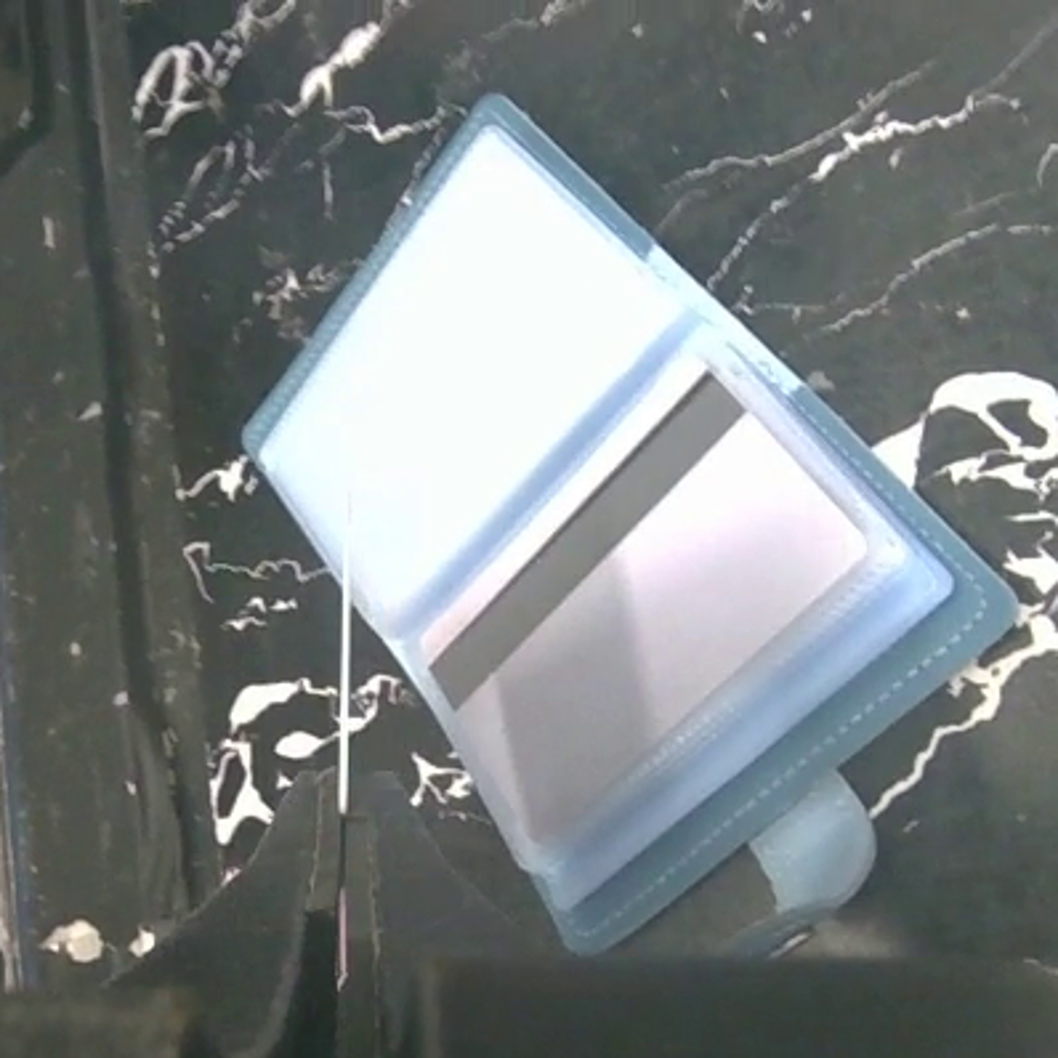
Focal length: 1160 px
Grasp planning: width of the card holder near (671, 596), in centimetres? Just the number.
Answer: 9.9
What would the card holder near (671, 596) measure tip to tip, in centimetres? Just the number.
Answer: 16.1
